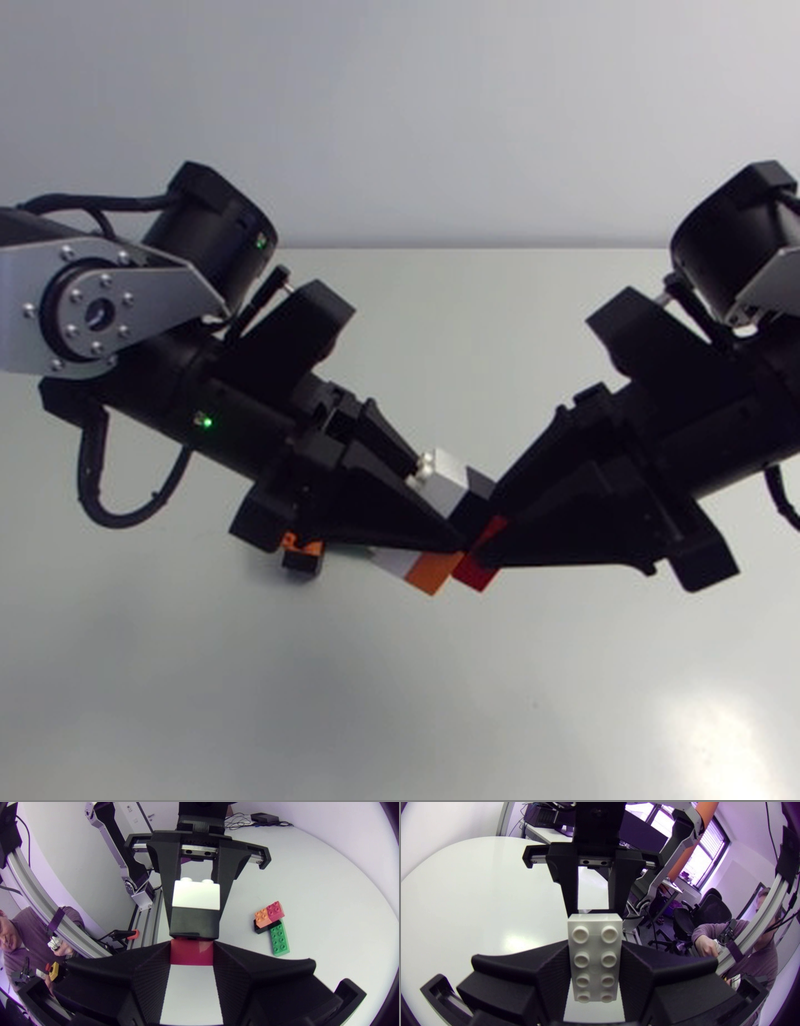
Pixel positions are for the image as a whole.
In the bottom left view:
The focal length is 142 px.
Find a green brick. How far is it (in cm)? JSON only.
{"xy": [279, 938], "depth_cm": 25.2}
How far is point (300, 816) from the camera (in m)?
0.553
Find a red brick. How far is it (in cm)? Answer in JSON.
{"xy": [191, 952], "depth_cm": 10.0}
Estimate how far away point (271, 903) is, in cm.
35.0
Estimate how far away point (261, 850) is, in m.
0.141
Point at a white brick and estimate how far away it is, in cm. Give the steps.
Pixel: (198, 895)
Edges: (173, 891), (219, 895)
Size in pixels = sqrt((219 - 173)^2 + (895 - 891)^2) = 46 px
True size: about 3.1 cm
Depth = focal length * true size / size in pixels = 142 * 3.1 / 46 = 9.6 cm
